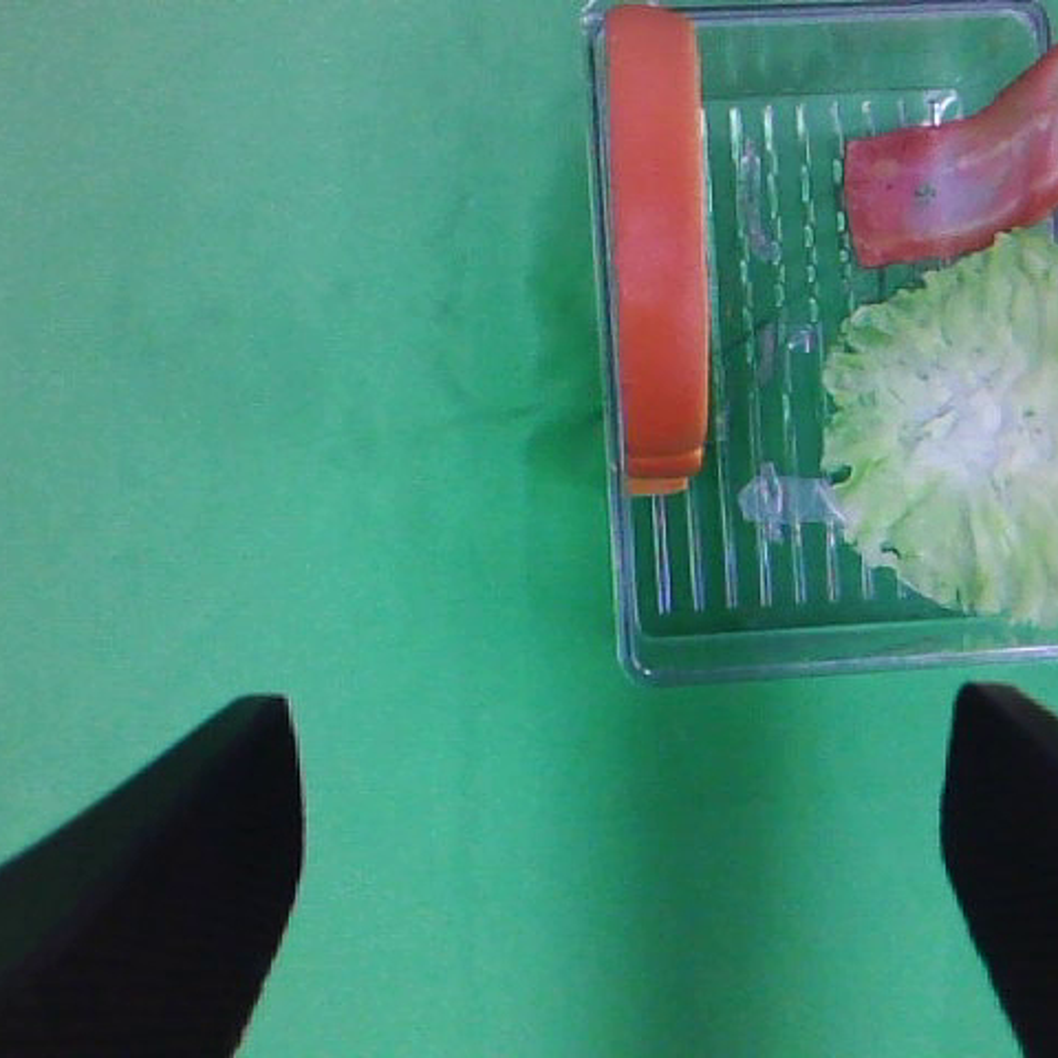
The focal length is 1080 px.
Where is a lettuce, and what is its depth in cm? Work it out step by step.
Position in the image: (984, 439)
Edge pixels: (983, 252), (983, 613)
Span in the image = 613 - 252 = 361 px
True span: about 11.1 cm
Depth = focal length * true span / span in the image = 1080 * 11.1 / 361 = 33.2 cm
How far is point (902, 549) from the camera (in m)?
0.345
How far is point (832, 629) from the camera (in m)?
0.347
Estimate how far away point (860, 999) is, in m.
0.345
